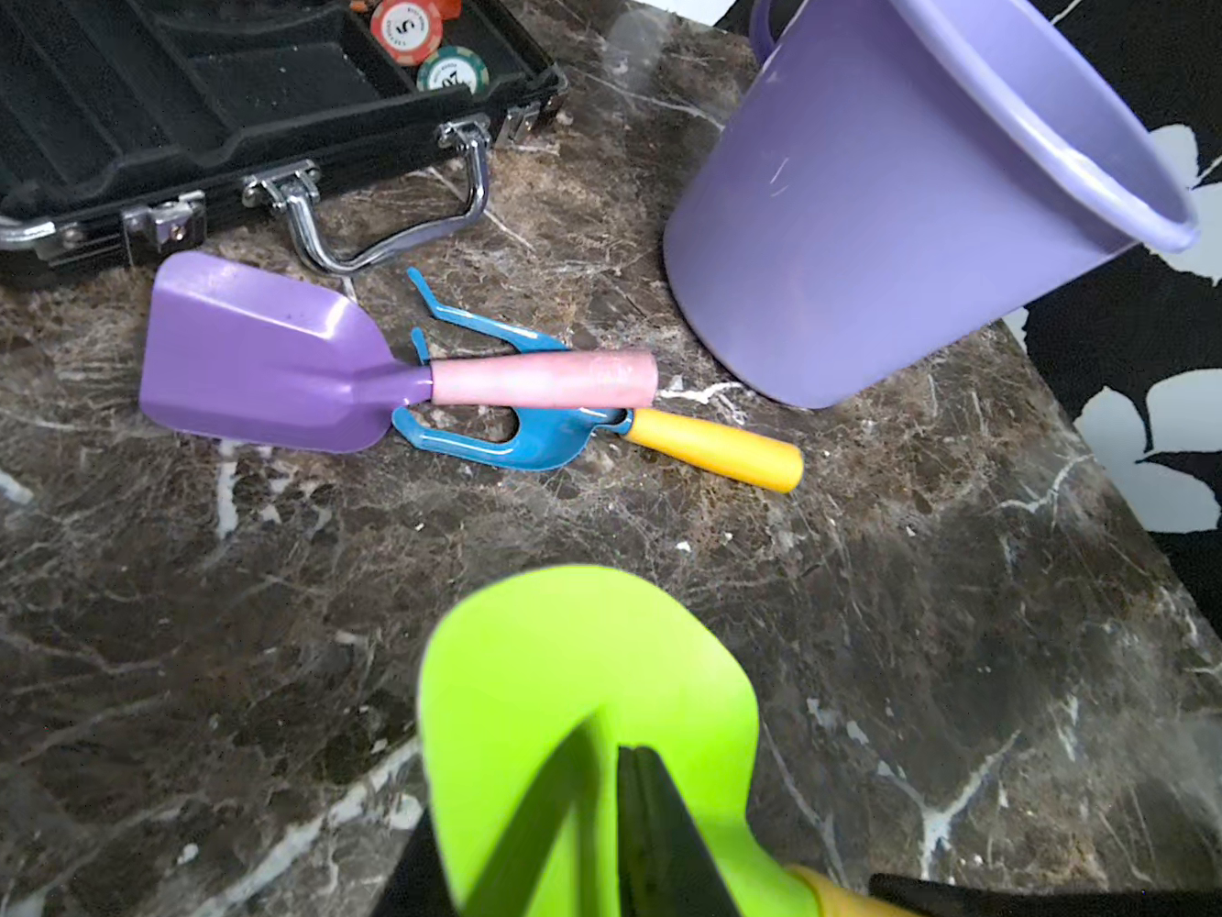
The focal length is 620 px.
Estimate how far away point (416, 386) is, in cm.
24.9
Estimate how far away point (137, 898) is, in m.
0.157
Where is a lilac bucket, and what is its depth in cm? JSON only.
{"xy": [932, 167], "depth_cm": 23.9}
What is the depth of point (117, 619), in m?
0.182
